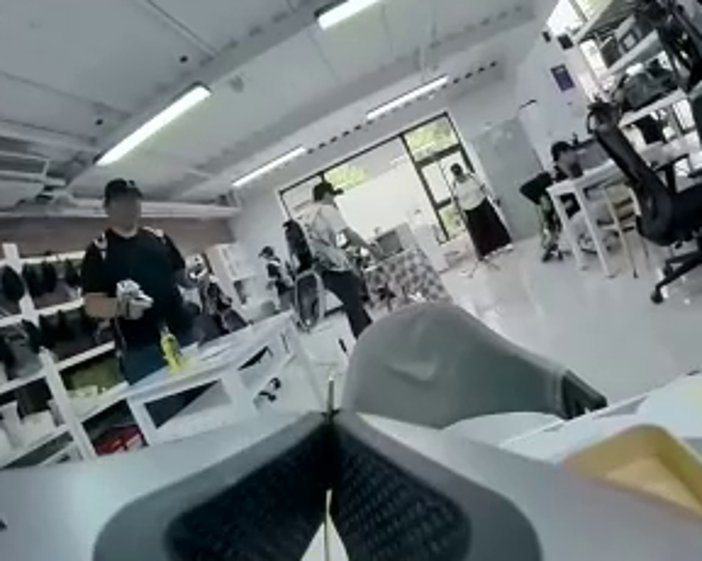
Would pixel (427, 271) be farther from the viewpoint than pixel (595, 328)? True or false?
True.
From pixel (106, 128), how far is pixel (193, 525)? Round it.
3.8 meters.
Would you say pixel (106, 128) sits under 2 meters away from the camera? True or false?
False.
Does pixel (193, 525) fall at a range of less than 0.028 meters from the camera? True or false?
False.
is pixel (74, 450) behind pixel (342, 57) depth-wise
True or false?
False.
